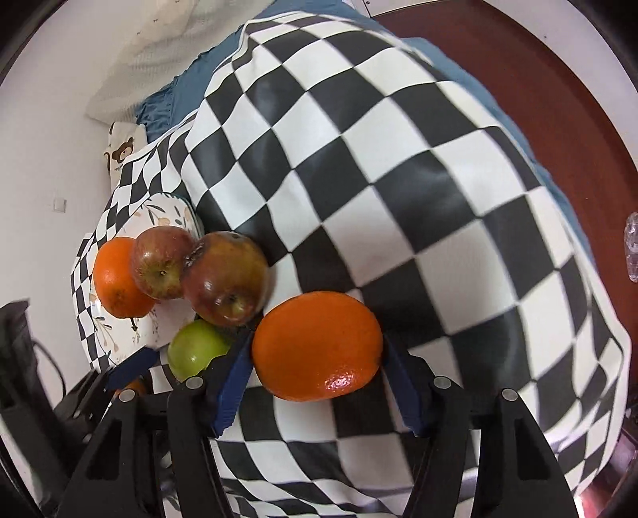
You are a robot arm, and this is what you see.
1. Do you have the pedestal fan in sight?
no
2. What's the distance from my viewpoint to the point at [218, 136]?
about 17.4 centimetres
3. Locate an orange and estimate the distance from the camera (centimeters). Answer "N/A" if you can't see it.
[317, 346], 9.4 centimetres
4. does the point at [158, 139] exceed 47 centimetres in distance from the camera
no
